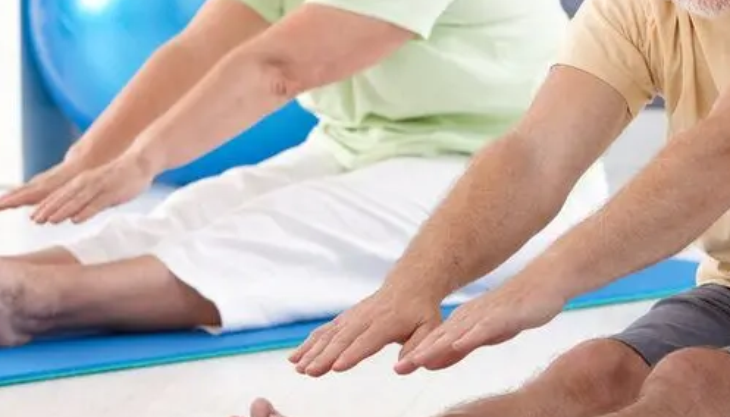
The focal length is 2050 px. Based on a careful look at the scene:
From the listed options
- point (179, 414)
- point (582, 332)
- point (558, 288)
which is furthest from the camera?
point (582, 332)

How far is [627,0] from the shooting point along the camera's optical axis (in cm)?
232

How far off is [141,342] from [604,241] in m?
1.44

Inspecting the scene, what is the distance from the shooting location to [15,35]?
5304mm

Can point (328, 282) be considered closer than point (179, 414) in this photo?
No

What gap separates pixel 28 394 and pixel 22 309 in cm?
27

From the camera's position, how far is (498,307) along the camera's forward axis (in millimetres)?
1907

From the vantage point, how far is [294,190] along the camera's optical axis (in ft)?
11.3

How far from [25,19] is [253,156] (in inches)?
30.3

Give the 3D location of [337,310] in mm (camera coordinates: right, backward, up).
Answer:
(-47, -3475, -172)

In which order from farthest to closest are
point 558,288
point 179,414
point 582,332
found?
point 582,332 → point 179,414 → point 558,288

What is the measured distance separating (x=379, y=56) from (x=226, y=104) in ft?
0.91

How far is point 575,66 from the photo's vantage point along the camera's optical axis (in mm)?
2318

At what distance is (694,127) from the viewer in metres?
2.00

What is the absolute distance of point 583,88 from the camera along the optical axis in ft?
7.54

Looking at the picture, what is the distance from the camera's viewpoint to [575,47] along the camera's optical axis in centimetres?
233

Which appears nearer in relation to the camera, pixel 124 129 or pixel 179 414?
pixel 179 414

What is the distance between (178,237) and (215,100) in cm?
30

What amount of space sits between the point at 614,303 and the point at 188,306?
30.1 inches

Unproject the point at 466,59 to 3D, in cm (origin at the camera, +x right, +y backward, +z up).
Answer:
(17, -346, 25)

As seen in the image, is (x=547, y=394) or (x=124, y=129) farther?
(x=124, y=129)

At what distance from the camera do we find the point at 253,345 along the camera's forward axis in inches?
128

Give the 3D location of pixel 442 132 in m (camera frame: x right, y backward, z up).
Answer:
(0.13, -3.51, 0.13)
